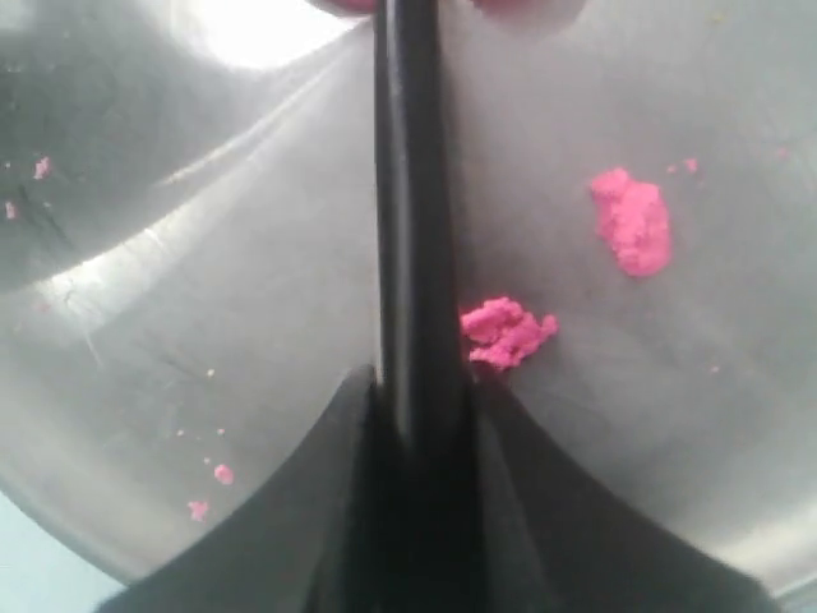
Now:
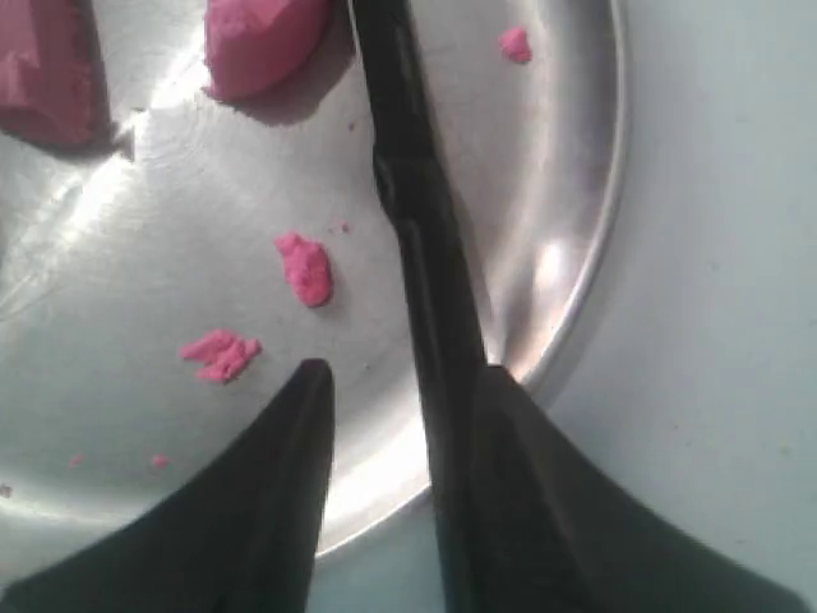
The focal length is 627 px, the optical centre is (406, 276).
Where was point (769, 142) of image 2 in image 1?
out of view
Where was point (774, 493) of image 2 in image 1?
out of view
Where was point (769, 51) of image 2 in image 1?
out of view
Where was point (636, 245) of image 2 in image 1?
out of view
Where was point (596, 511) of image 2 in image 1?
on the gripper
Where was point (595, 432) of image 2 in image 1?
out of view
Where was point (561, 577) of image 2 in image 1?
on the gripper
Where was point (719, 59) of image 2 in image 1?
out of view
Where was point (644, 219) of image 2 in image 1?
out of view
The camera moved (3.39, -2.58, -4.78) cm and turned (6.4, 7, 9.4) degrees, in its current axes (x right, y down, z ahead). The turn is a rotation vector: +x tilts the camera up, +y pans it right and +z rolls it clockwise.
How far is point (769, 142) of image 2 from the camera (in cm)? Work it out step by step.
In image 1: out of view, so can't triangulate
Estimated depth ≈ 18.6 cm
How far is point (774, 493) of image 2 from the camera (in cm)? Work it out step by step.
In image 1: out of view, so can't triangulate
Estimated depth ≈ 17.5 cm
